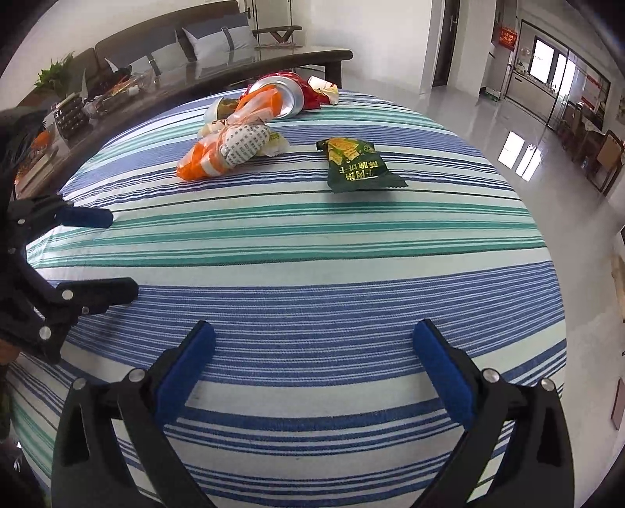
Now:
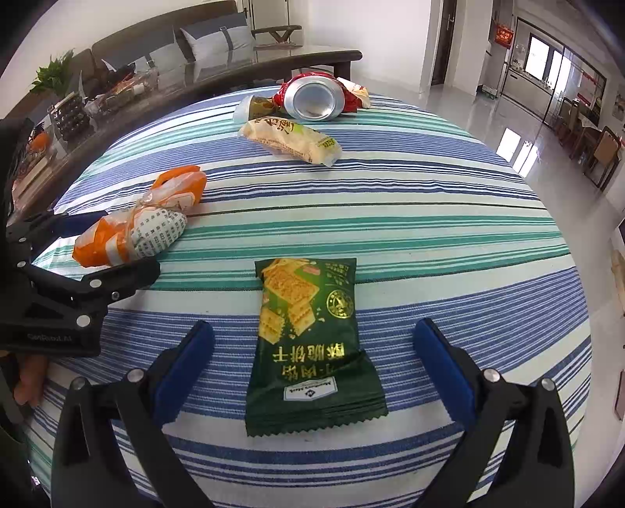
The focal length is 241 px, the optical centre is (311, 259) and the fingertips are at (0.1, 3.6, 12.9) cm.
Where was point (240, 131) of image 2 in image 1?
[199, 133]
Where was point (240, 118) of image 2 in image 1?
[210, 119]
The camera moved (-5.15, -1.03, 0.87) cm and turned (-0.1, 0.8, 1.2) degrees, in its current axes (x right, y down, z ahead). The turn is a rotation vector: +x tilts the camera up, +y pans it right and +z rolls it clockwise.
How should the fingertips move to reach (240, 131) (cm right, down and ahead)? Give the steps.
Same point in image 1: (199, 133)
Lens distortion: too large to triangulate
Depth ≈ 19.0 cm
Right of the camera ≈ -6.5 cm
Down from the camera ≈ -11.6 cm
Offset = (right, down, depth) - fingertips = (-6.5, -11.6, 19.0) - (0.1, 3.6, 12.9) = (-6.6, -15.2, 6.1) cm
Between the fingers? no
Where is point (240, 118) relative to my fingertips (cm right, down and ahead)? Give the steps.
Same point in image 1: (210, 119)
Lens distortion: too large to triangulate
Depth ≈ 23.4 cm
Right of the camera ≈ -8.2 cm
Down from the camera ≈ -16.2 cm
Offset = (right, down, depth) - fingertips = (-8.2, -16.2, 23.4) - (0.1, 3.6, 12.9) = (-8.3, -19.8, 10.5) cm
Between the fingers? no
